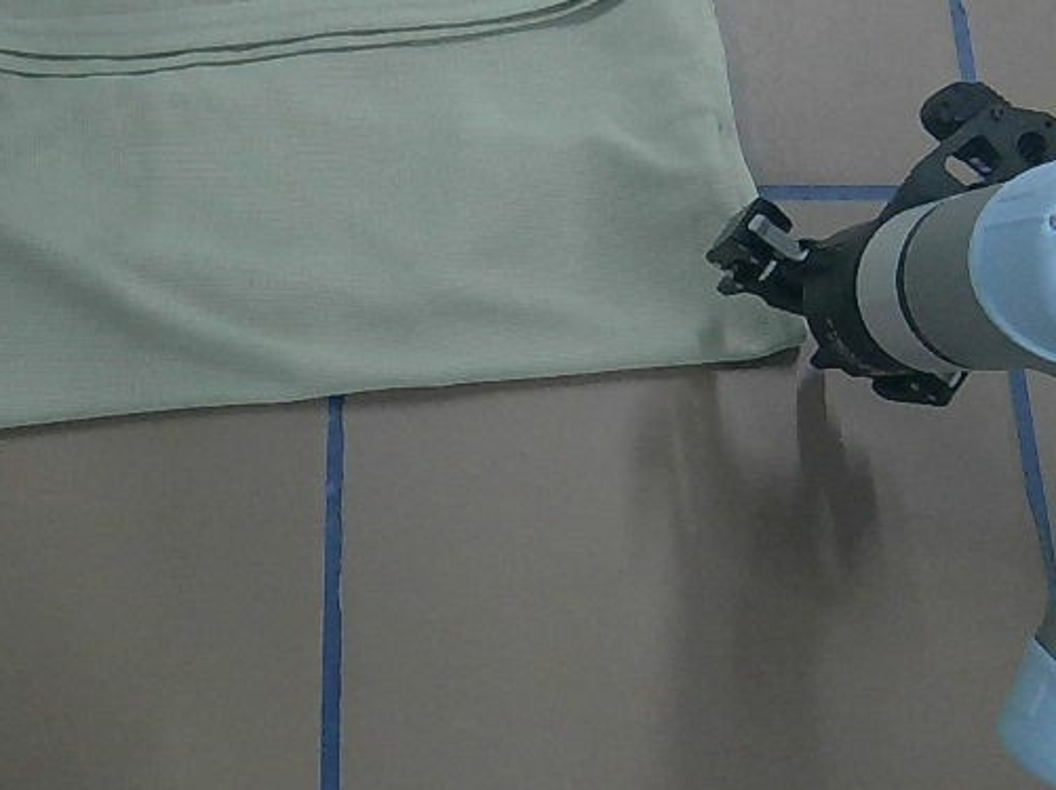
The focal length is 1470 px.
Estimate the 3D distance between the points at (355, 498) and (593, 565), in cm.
13.8
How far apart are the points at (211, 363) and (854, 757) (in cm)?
41.4
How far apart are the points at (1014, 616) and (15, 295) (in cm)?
59.3
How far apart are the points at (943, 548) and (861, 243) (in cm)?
23.8
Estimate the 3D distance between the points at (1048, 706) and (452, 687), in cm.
31.5
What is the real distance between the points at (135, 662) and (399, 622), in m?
0.14
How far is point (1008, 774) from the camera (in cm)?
78.4
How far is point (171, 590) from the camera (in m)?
0.82
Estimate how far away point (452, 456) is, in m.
0.84
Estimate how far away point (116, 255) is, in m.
0.86
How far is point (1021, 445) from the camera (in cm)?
84.7
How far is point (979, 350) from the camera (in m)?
0.59
